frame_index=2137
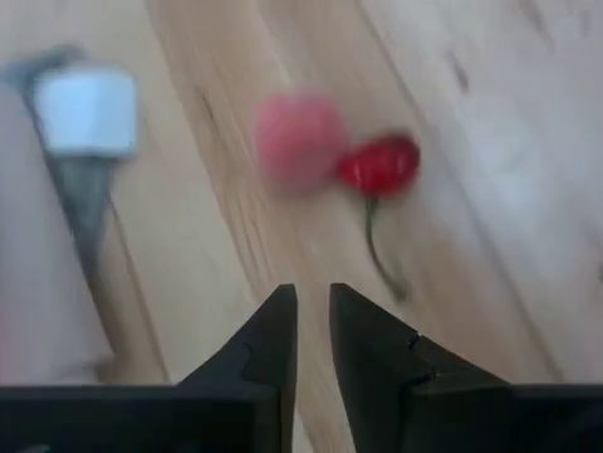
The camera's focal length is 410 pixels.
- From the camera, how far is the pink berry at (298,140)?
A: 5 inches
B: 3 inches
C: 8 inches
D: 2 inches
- A
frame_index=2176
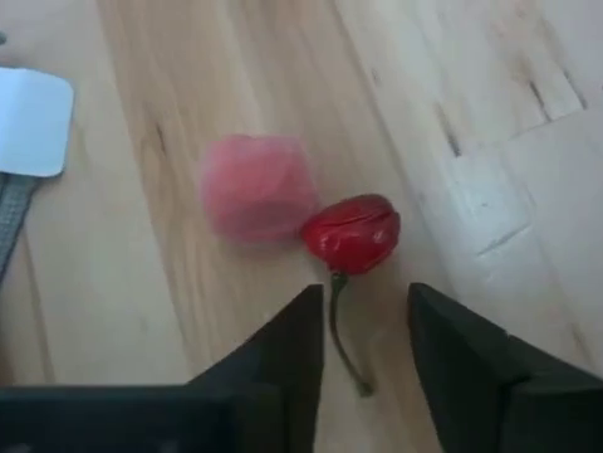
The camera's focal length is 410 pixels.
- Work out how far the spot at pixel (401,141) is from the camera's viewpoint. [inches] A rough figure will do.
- 5 inches.
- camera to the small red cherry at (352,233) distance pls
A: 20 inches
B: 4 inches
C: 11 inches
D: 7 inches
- B
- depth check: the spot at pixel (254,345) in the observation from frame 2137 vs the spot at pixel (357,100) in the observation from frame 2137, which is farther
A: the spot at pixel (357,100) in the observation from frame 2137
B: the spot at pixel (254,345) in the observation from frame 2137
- A
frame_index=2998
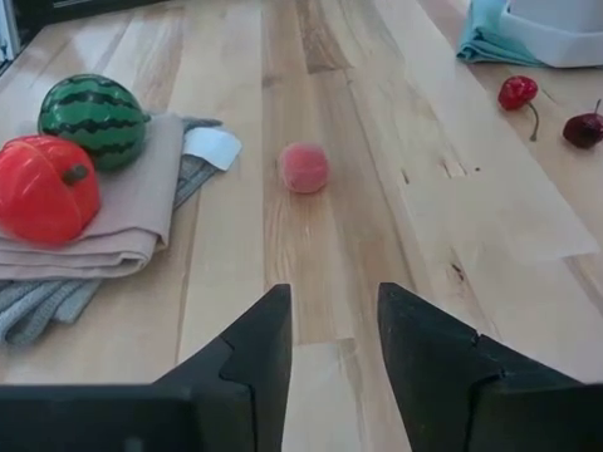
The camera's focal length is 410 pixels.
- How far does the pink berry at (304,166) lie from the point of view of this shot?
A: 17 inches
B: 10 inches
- B
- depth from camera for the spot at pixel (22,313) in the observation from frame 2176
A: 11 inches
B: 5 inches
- B
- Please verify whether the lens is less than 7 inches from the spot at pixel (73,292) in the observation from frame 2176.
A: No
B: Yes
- B
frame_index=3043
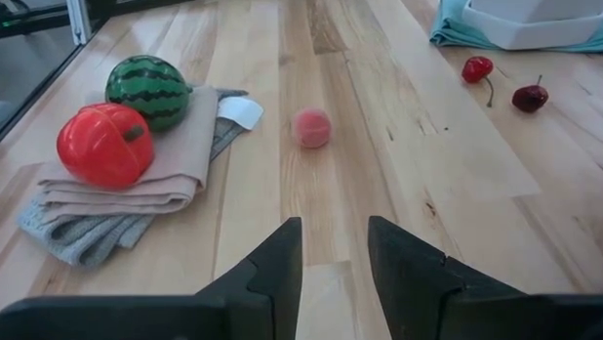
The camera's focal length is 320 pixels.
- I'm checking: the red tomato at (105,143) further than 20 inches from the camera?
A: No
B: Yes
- A
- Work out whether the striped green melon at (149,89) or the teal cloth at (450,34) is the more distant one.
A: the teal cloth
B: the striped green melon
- A
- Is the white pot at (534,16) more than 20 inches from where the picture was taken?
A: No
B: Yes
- A
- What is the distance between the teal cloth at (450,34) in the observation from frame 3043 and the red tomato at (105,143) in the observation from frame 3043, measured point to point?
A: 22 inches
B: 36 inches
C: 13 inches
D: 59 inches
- C
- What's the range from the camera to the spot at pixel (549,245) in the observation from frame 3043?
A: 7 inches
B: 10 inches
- A
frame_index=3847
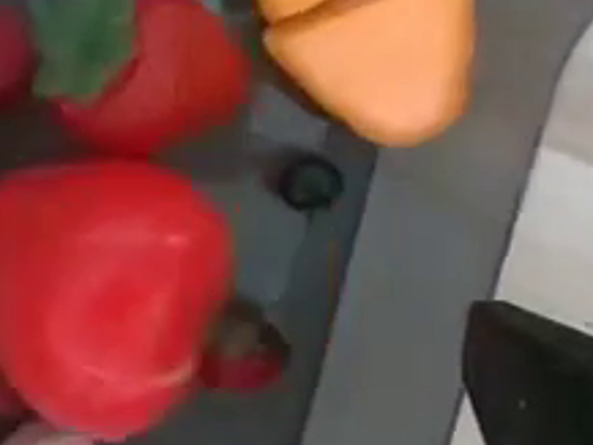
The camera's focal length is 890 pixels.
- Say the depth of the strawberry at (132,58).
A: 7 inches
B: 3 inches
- A
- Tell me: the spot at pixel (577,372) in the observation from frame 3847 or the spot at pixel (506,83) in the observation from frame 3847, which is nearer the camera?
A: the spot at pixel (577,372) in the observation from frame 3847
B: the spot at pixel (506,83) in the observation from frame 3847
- A
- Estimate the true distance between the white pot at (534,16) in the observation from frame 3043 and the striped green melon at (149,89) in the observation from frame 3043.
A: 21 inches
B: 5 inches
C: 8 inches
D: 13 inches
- D
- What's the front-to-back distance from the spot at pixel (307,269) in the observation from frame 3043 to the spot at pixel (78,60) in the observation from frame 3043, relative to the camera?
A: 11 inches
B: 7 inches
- A
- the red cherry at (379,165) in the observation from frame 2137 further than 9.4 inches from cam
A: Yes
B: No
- B
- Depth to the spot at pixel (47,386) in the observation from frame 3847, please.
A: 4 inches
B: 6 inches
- B
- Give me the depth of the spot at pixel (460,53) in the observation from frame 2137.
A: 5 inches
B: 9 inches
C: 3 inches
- A
